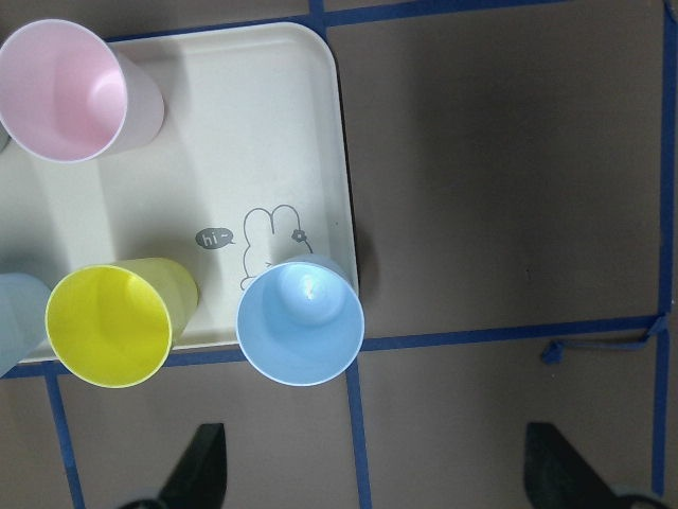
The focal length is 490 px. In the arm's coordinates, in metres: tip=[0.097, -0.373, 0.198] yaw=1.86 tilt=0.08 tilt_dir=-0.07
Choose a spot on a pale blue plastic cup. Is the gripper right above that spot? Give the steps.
Pale blue plastic cup: pixel (300, 320)
Going straight down, the gripper lands at: (366, 282)
Error right in the picture ≈ -0.049 m
Error up in the picture ≈ -0.025 m
Picture right, in the arm's axes = (cos(yaw), sin(yaw)) = (cos(1.86), sin(1.86)) = (-0.285, 0.958)
Picture up, in the arm's axes = (-sin(yaw), cos(yaw)) = (-0.958, -0.285)
Move = error right × picture right + error up × picture up = -0.049 × (-0.285, 0.958) + (-0.025) × (-0.958, -0.285) = (0.038, -0.040) m
New position = tip + move = (0.097, -0.373) + (0.038, -0.040) = (0.135, -0.413) m
Distance to move = √(0.038² + (-0.040)²) = 0.055 m
Lined up (within 0.02 m)? 0.055 ≥ 0.02, so no
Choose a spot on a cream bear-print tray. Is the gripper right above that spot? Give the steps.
Cream bear-print tray: pixel (238, 186)
Going straight down, the gripper lands at: (366, 282)
Error right in the picture ≈ -0.091 m
Error up in the picture ≈ 0.072 m
Picture right, in the arm's axes = (cos(yaw), sin(yaw)) = (cos(1.86), sin(1.86)) = (-0.285, 0.958)
Picture up, in the arm's axes = (-sin(yaw), cos(yaw)) = (-0.958, -0.285)
Move = error right × picture right + error up × picture up = -0.091 × (-0.285, 0.958) + 0.072 × (-0.958, -0.285) = (-0.043, -0.108) m
New position = tip + move = (0.097, -0.373) + (-0.043, -0.108) = (0.054, -0.481) m
Distance to move = √((-0.043)² + (-0.108)²) = 0.116 m
Lined up (within 0.02 m)? 0.116 ≥ 0.02, so no
